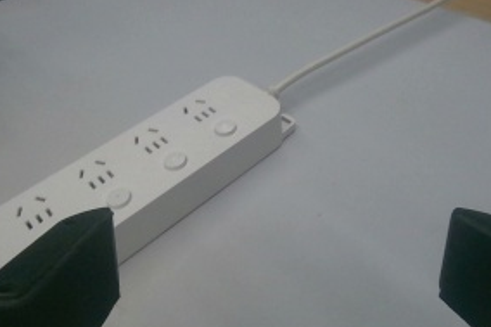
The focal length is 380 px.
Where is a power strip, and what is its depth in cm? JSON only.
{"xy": [161, 168], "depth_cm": 23.8}
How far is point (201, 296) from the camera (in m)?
0.215
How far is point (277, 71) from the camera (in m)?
0.345
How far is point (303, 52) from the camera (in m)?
0.361
